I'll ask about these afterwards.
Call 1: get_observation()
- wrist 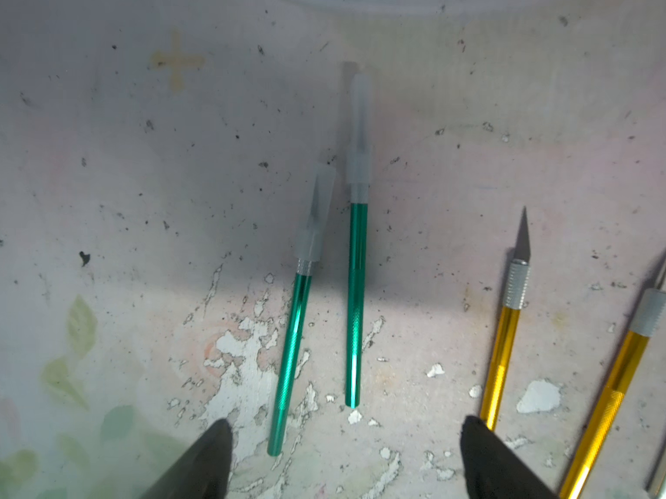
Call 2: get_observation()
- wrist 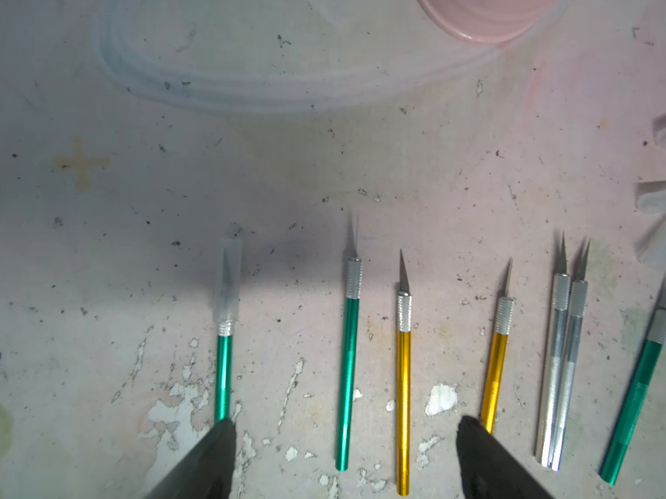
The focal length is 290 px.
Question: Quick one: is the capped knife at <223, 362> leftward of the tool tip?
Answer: Yes.

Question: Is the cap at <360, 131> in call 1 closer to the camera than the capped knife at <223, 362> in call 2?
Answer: Yes.

